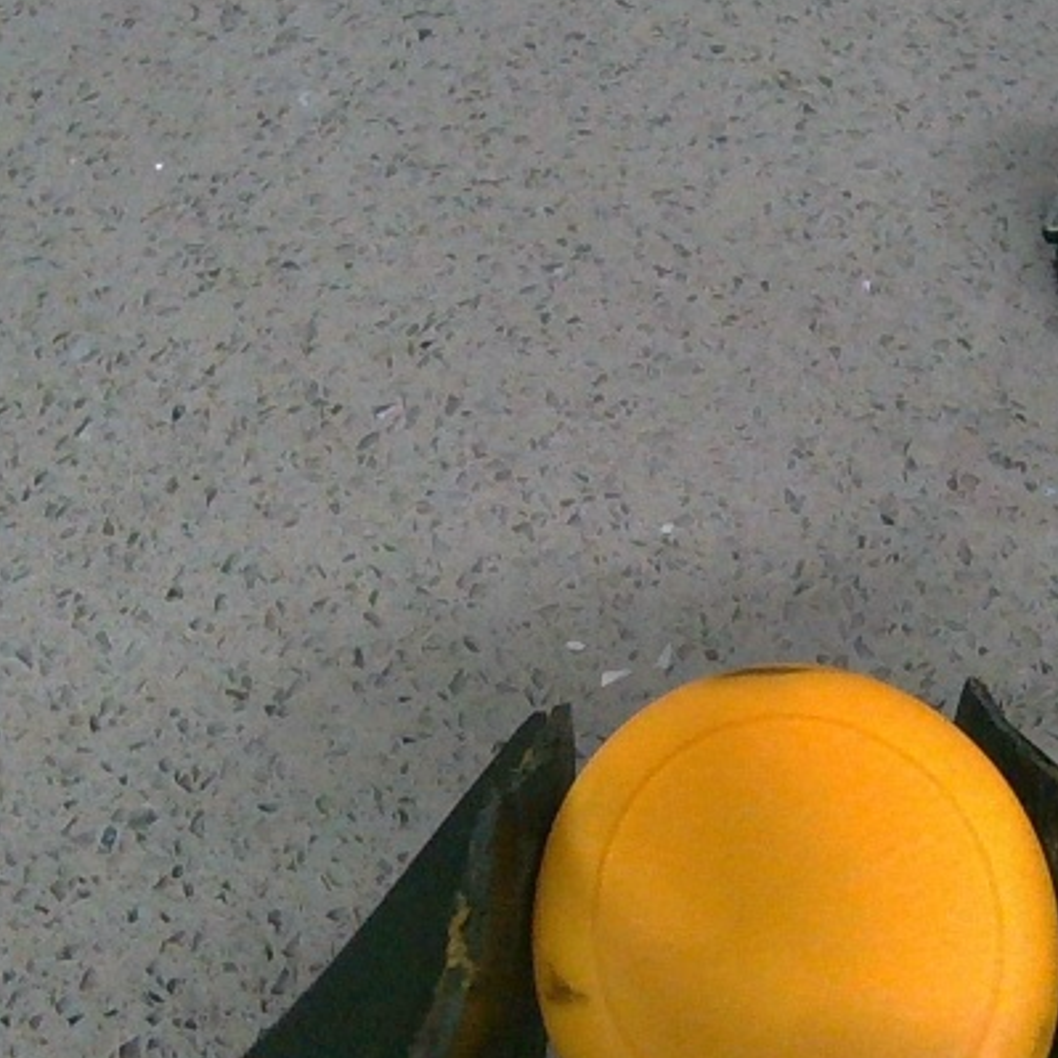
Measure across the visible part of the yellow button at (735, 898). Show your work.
Real size ≈ 3.7 cm
Opposite edges: (536, 898), (1054, 898)
Size in pixels = 1054 − 536 = 518 px
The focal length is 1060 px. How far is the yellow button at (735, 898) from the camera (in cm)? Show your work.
Depth = focal length × real size / size in pixels = 1060 × 3.7 / 518 = 7.6 cm
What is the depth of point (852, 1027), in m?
0.07
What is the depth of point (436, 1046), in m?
0.06
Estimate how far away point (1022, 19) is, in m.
0.23
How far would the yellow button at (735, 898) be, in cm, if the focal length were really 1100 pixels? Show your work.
Depth = focal length × real size / size in pixels = 1100 × 3.7 / 518 = 7.9 cm
